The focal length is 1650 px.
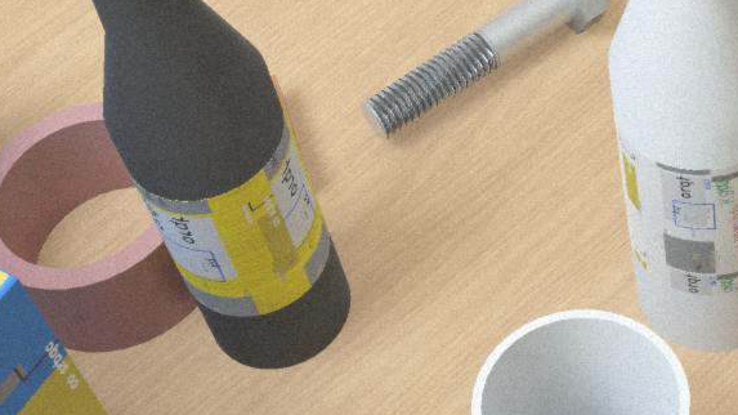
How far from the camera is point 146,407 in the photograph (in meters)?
0.67

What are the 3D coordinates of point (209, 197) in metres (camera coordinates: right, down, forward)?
(-0.056, -0.003, 0.574)

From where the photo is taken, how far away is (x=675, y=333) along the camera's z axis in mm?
629

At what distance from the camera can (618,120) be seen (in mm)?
553

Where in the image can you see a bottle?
(205,141)

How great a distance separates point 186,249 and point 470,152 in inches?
6.26

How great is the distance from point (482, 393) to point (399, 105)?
0.20 metres

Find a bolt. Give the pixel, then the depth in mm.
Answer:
[492,44], 714 mm

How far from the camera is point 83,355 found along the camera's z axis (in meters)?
0.69

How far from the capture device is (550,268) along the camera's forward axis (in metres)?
0.67

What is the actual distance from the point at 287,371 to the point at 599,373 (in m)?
0.14

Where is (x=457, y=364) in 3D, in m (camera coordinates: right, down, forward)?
(0.035, 0.062, 0.649)

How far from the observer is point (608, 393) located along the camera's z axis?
57.8cm

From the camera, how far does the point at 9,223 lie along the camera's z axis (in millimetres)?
697

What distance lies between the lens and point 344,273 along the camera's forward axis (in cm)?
67.4
